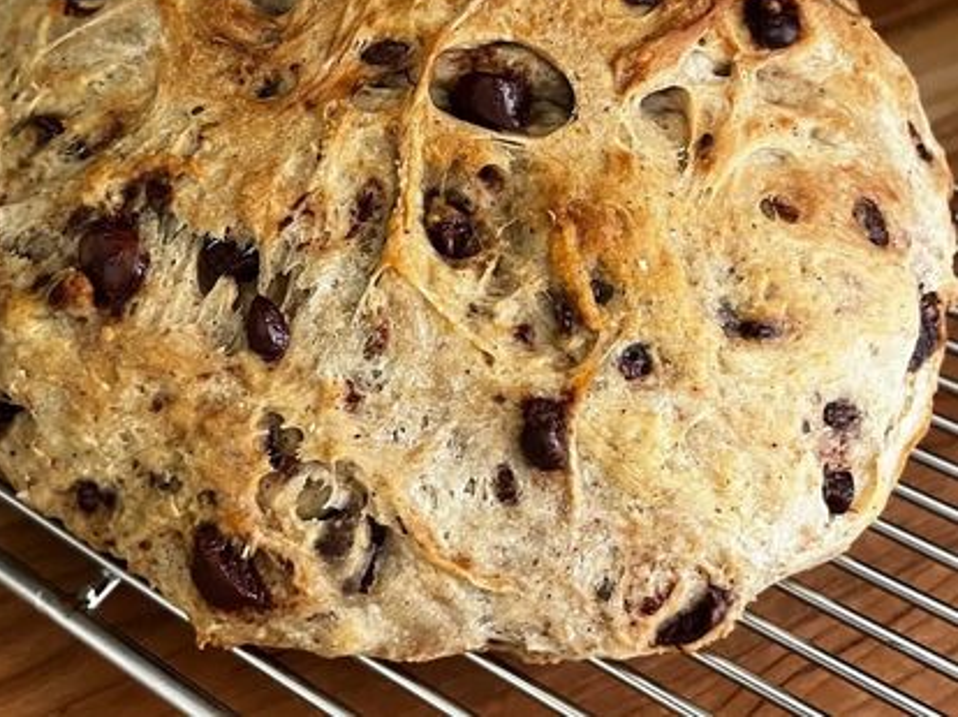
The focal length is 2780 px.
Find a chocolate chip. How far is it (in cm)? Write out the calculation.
Pixel: (112, 260)
Edge pixels: (107, 218), (116, 313)
Size in pixels = √((116 − 107)² + (313 − 218)²) = 95 px
True size ≈ 1.9 cm
Depth = focal length × true size / size in pixels = 2780 × 1.9 / 95 = 55.6 cm
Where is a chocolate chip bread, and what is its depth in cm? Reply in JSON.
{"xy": [419, 223], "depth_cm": 54.2}
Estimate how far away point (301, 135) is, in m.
0.554
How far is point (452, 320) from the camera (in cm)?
53.3
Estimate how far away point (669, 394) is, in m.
0.532
